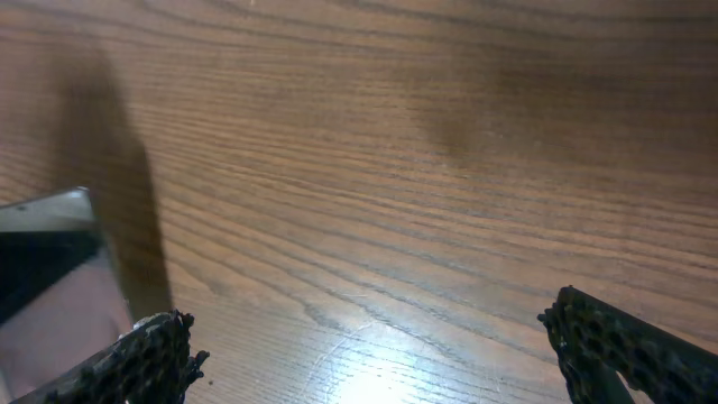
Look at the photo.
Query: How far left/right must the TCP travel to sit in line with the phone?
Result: left 211 mm
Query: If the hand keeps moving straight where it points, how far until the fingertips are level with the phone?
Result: 129 mm
